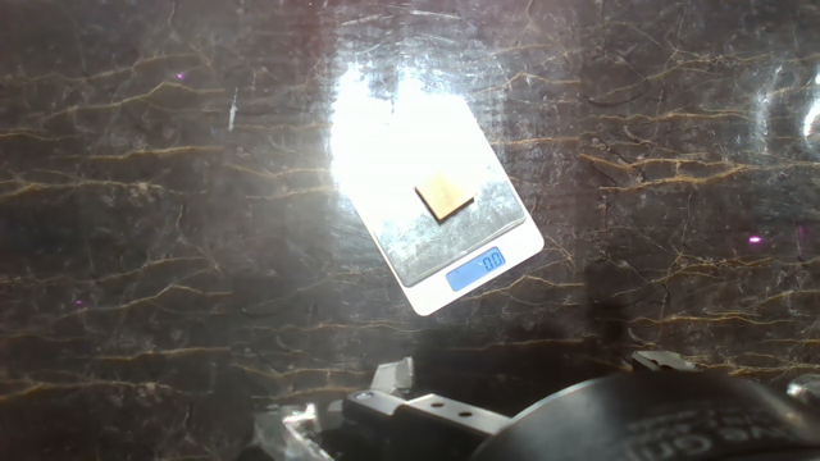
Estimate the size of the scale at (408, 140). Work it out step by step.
Physical size ≈ 17.3 cm
Edges: (363, 76), (482, 284)
Size in pixels = √((482 - 363)² + (284 - 76)²) = 240 px
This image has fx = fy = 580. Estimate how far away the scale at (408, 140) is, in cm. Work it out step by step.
Distance = focal length · physical size / size in pixels = 580 · 17.3 / 240 = 41.8 cm
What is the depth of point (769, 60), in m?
0.418
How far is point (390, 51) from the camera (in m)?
0.420
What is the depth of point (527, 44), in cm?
41.9
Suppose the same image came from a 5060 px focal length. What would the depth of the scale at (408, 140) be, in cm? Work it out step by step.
Distance = focal length · physical size / size in pixels = 5060 · 17.3 / 240 = 364.7 cm
